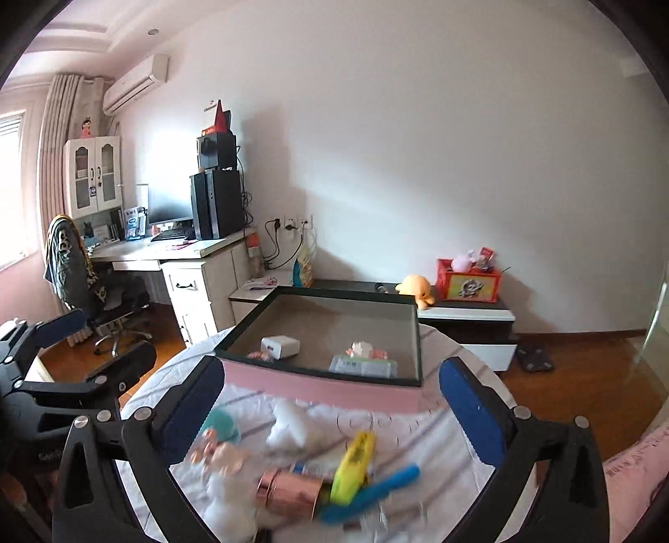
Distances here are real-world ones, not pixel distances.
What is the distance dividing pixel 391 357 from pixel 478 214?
1224 millimetres

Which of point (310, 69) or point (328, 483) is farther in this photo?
point (310, 69)

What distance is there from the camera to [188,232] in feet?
4.63

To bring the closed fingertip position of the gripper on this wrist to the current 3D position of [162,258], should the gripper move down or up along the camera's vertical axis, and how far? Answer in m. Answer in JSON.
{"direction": "up", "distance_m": 0.178}

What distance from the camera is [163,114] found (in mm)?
1338

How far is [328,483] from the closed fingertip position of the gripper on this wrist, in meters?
0.15

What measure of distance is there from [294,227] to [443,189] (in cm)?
86.6

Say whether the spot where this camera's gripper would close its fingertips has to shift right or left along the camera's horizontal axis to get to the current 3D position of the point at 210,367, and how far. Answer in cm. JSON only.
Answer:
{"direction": "left", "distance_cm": 5.0}

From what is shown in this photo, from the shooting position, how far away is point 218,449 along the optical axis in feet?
0.67

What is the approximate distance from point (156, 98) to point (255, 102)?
102.5cm

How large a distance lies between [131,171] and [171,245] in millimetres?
1155

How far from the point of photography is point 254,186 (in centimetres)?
142.8

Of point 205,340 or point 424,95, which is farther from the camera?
point 424,95

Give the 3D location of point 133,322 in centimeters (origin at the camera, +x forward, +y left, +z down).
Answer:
(165.3, 161.0, 29.5)

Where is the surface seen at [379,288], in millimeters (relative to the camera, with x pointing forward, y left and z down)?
(1354, -265, 11)

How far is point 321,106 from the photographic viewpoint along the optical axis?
3.892 feet

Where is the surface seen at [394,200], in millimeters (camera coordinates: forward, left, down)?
(1305, -350, -461)

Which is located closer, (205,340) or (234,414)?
(234,414)

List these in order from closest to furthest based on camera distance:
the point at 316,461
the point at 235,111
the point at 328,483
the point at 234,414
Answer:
the point at 328,483 < the point at 316,461 < the point at 234,414 < the point at 235,111

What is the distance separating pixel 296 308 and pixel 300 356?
149mm

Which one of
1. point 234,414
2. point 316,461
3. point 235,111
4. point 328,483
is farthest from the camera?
point 235,111

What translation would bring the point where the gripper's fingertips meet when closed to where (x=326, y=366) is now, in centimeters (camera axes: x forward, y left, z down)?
(24.4, 0.6, 8.2)

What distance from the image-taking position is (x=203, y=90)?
123.3 cm

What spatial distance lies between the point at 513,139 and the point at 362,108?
890 millimetres

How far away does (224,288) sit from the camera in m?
1.25

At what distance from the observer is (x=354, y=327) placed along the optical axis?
46.9 cm

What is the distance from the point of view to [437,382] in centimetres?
32.5
